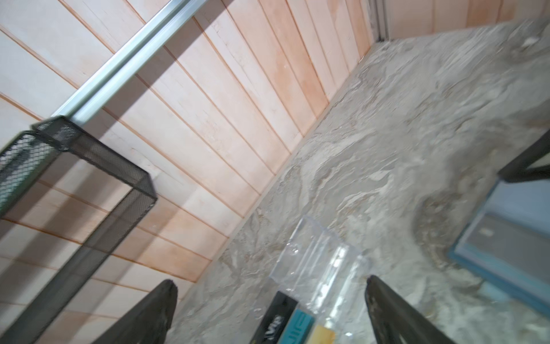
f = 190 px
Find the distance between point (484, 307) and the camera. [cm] It's 22.7 centimeters away.
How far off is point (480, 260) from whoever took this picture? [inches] About 9.4 inches from the camera.
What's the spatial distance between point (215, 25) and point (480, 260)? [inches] 21.3 inches or so.
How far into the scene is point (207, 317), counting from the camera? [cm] Somewhere near 41.7 centimeters.
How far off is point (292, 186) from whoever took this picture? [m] That's 0.484 meters.
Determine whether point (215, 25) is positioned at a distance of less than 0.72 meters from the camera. yes
